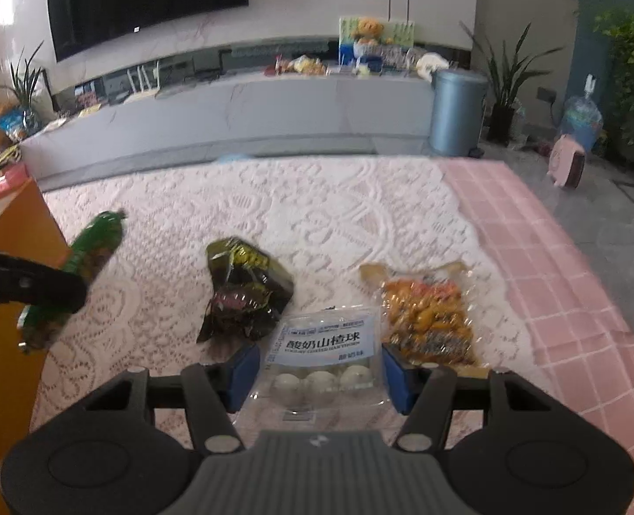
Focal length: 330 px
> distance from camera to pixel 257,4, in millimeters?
About 1290 mm
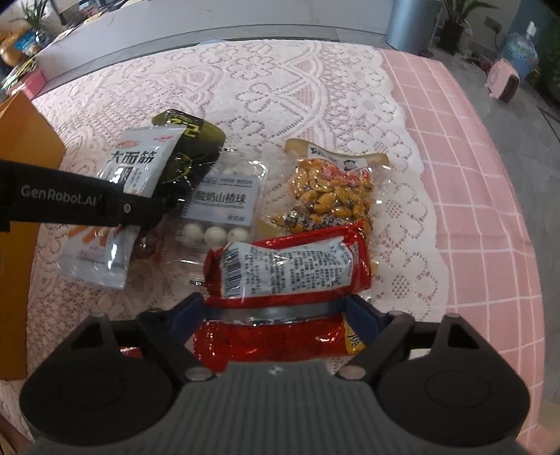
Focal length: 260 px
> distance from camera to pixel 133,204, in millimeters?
About 129 mm
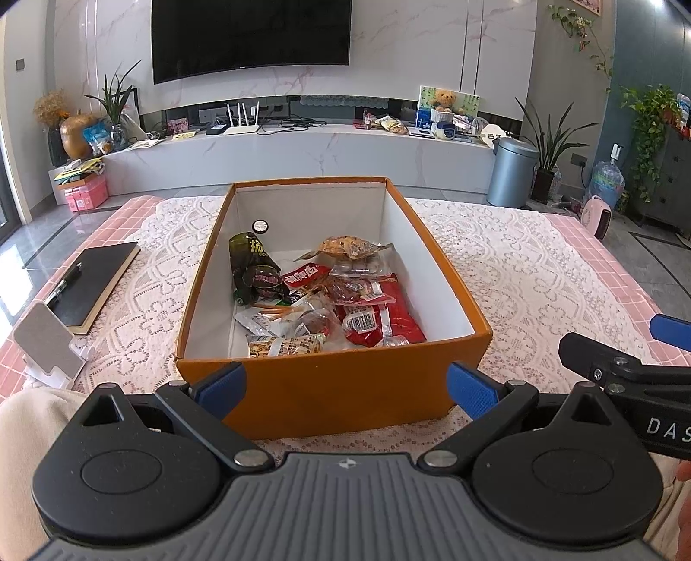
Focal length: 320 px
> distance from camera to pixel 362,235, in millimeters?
About 483 mm
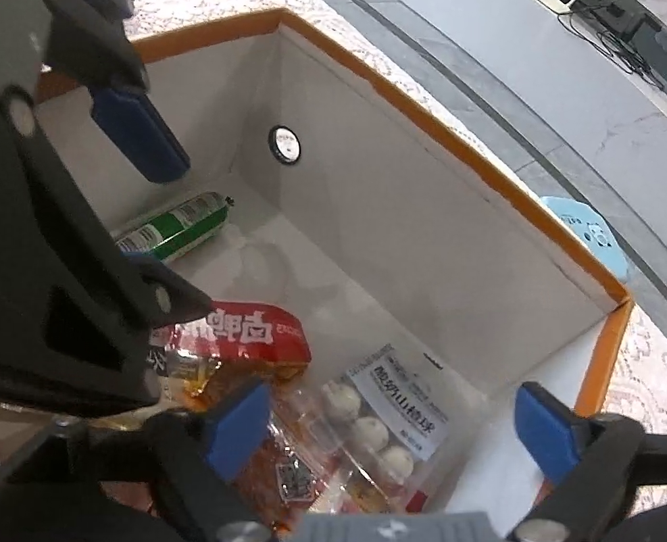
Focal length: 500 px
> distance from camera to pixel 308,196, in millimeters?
About 281 mm
